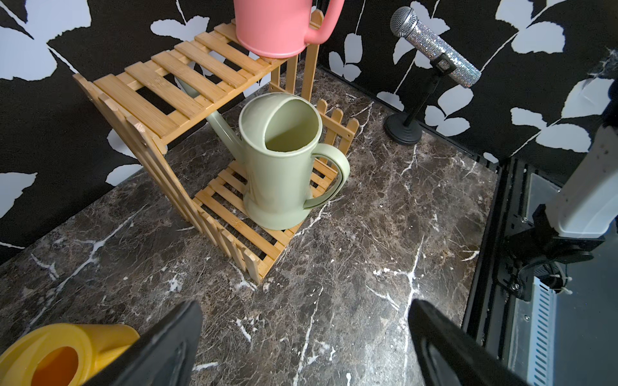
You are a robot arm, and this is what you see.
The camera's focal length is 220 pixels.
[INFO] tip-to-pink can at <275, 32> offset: left by 3.2cm, up by 12.4cm and forward by 23.5cm
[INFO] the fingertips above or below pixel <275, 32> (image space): below
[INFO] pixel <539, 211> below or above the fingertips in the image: above
